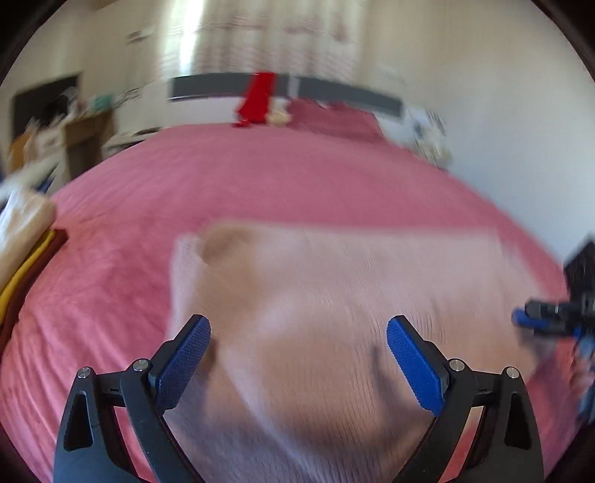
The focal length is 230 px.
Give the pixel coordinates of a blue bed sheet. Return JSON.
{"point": null}

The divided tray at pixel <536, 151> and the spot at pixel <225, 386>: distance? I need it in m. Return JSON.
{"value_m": null}

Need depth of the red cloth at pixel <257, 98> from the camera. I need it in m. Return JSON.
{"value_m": 1.43}

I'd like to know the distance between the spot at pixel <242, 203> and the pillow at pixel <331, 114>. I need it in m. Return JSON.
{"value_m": 1.46}

